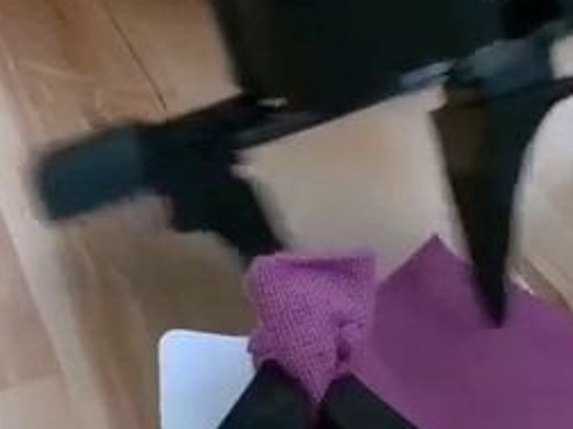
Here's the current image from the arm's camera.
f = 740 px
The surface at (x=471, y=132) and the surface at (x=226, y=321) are 3.8 in apart.
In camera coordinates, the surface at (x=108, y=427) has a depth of 7.9 in.
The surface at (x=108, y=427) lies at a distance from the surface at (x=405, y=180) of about 6.6 in.
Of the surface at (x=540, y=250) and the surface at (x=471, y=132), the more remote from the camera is the surface at (x=540, y=250).
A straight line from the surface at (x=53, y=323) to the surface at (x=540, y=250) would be 7.6 in long.
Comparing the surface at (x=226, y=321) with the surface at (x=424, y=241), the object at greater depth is the surface at (x=424, y=241).
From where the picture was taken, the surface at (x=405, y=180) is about 12.3 in away.
